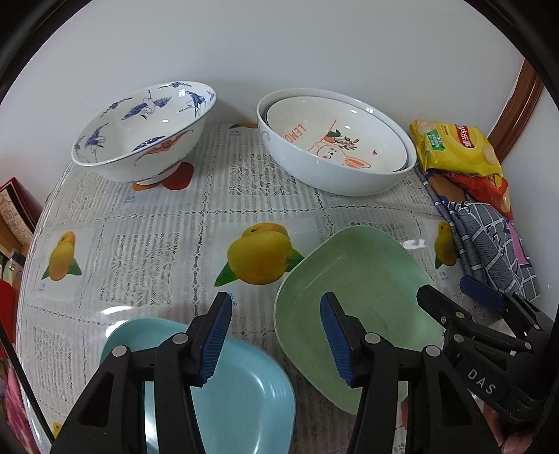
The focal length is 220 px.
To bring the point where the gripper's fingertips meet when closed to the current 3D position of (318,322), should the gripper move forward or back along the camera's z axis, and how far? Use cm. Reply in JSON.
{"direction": "forward", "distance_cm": 3.2}

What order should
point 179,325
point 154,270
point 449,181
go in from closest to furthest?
point 179,325 → point 154,270 → point 449,181

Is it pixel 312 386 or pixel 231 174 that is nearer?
pixel 312 386

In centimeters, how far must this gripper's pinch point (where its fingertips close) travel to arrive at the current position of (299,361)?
5.0

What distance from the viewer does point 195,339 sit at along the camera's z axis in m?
0.07

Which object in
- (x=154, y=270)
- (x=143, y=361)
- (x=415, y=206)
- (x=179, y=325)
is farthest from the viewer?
(x=415, y=206)

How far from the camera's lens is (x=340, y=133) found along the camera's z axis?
280 millimetres

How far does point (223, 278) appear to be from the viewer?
17.1 centimetres

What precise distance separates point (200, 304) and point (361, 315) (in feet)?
0.45

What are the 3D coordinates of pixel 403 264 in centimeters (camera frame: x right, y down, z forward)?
(12.3, 2.1, 18.2)

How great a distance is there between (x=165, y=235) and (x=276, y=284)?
0.12m

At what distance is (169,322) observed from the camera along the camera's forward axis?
0.404 feet

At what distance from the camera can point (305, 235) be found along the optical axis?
0.20 meters

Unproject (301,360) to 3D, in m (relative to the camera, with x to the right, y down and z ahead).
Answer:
(0.018, 0.083, 0.137)

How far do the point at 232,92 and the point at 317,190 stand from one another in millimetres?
200

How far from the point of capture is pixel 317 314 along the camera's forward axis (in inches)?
6.49

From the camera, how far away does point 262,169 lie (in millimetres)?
247

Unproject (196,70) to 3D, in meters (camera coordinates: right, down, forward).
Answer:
(-0.113, -0.247, 0.217)

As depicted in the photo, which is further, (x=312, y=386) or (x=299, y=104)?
(x=299, y=104)

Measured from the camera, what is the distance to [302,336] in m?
0.15

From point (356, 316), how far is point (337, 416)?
9.0 cm

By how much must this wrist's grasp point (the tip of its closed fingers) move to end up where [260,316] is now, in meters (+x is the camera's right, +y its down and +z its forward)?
(-0.012, 0.024, 0.035)

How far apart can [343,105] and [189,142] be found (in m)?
0.23

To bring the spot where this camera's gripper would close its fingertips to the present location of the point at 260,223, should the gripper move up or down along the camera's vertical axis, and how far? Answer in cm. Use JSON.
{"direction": "up", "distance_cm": 5.4}

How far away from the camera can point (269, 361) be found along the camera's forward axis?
4.67 inches

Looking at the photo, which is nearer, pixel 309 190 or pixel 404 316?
pixel 404 316

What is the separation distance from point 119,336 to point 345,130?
35.8 cm
